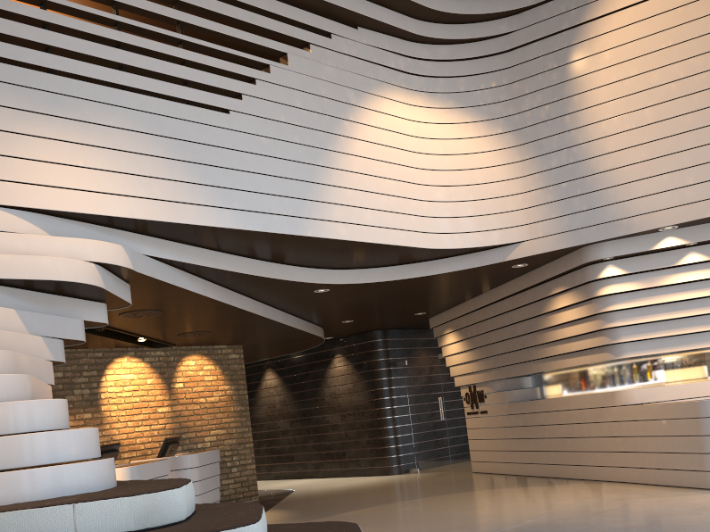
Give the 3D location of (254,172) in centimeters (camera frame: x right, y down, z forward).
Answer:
(-91, -83, 728)

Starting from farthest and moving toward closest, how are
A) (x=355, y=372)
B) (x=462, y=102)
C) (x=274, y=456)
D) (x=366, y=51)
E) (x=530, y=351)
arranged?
(x=274, y=456), (x=355, y=372), (x=530, y=351), (x=462, y=102), (x=366, y=51)

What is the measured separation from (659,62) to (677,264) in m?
2.07

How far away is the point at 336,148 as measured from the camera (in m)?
8.06

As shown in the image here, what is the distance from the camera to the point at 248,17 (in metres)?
7.66

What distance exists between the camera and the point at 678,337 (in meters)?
8.72

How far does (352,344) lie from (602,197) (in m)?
7.30

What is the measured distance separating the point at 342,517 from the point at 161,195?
4.41m

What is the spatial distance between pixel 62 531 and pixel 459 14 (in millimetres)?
7350

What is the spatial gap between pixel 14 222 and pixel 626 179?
592 centimetres

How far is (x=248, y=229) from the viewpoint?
23.1 feet

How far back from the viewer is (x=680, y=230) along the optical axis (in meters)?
8.31

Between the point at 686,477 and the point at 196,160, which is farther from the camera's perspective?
the point at 686,477

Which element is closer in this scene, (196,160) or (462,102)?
(196,160)

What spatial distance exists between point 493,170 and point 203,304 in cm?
359

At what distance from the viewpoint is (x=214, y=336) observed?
11279 millimetres

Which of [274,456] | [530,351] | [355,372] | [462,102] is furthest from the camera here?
[274,456]

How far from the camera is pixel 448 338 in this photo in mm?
13085

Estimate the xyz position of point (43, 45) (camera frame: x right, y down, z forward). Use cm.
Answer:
(-231, -162, 616)

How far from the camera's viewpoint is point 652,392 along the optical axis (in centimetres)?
888

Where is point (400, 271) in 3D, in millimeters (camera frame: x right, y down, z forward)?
(543, 74, 9437)

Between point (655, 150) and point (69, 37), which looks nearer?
point (69, 37)

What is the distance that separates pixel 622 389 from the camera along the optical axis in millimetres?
9458
